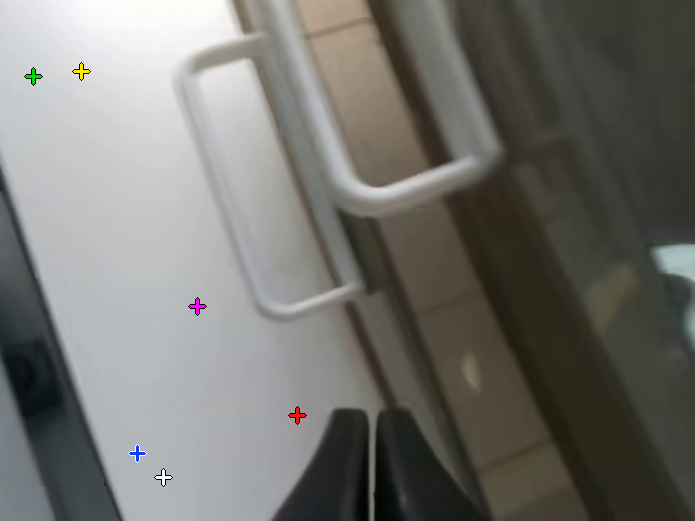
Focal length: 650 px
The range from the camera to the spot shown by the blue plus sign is 34.3 centimetres.
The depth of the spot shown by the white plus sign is 34.2 centimetres.
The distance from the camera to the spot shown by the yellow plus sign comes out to 38.8 centimetres.
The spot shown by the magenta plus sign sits 36.3 centimetres from the camera.
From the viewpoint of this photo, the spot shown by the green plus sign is 38.5 centimetres away.
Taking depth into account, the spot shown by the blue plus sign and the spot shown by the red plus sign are 8.4 centimetres apart.
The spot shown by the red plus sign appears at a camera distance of 35.5 centimetres.
